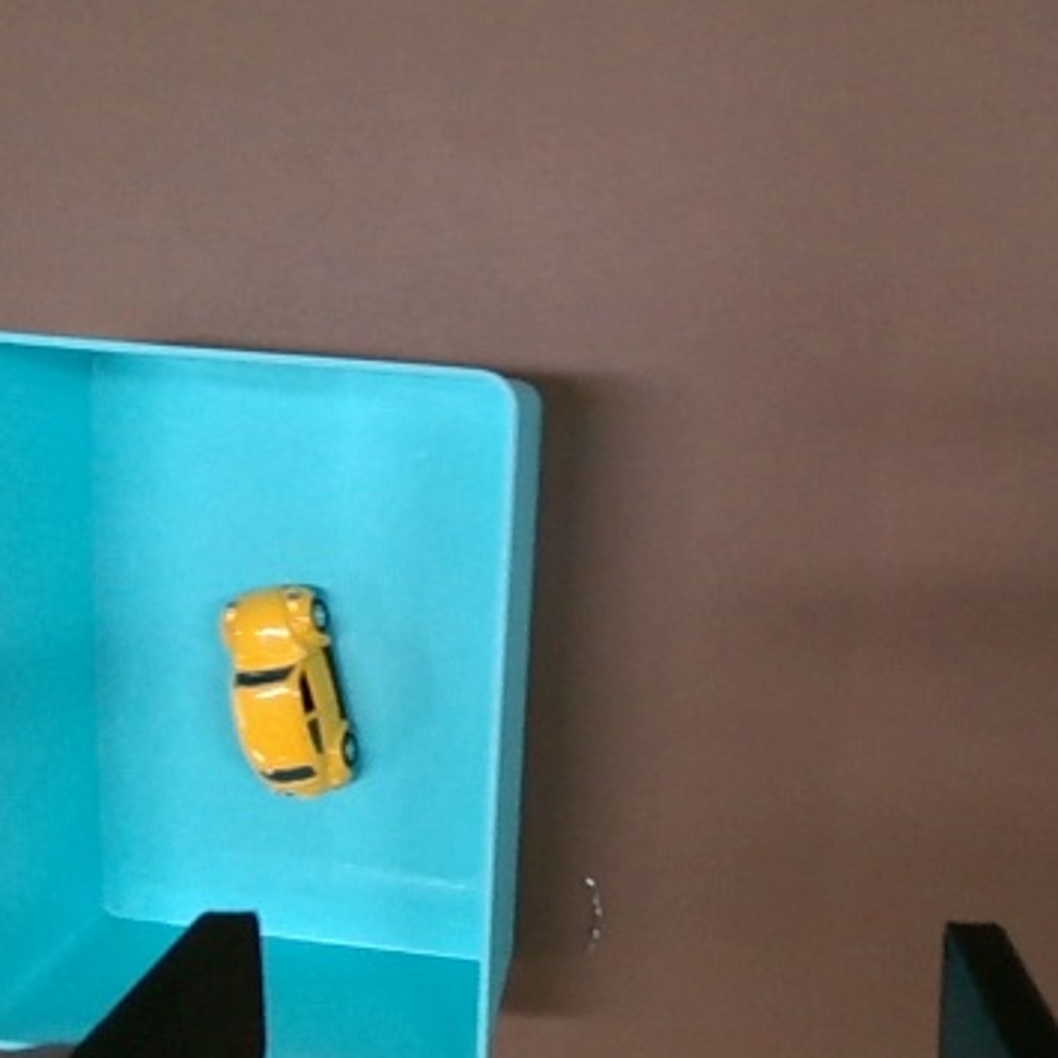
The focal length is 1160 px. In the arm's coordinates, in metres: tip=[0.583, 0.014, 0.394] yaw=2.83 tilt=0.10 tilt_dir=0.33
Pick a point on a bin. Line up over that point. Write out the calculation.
Bin: pixel (511, 716)
Going straight down, the gripper lands at: (719, 561)
Gap right in the picture ≈ -0.096 m
Gap up in the picture ≈ -0.065 m
Picture right, in the arm's axes = (cos(yaw), sin(yaw)) = (cos(2.83), sin(2.83)) = (-0.952, 0.307)
Picture up, in the arm's axes = (-sin(yaw), cos(yaw)) = (-0.307, -0.952)
Move = gap right × picture right + gap up × picture up = -0.096 × (-0.952, 0.307) + (-0.065) × (-0.307, -0.952) = (0.111, 0.032) m
Target = tip + move = (0.583, 0.014) + (0.111, 0.032) = (0.694, 0.046) m
Distance to move = √(0.111² + 0.032²) = 0.116 m
Lined up already (within 0.02 m)? 0.116 ≥ 0.02, so no
